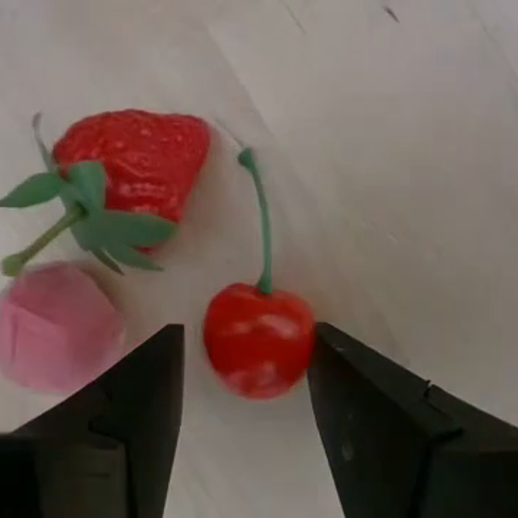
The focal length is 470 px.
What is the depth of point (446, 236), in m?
0.097
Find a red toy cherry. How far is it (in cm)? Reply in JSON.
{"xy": [258, 324], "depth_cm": 9.6}
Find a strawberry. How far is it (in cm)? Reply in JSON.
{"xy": [124, 160], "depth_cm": 8.9}
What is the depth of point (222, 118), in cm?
10.8
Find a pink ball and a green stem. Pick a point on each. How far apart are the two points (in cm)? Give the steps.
Pink ball: pixel (56, 328), depth ~ 10.0 cm
Green stem: pixel (69, 220), depth ~ 9.4 cm
Gap in the image plane ~ 2.3 cm
Depth gap = 10.0 - 9.4 = 0.6 cm
Total distance = sqrt(gap in the image plane**2 + depth gap**2) = sqrt(2.3**2 + 0.6**2) = 2.4 cm
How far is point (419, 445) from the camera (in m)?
0.060
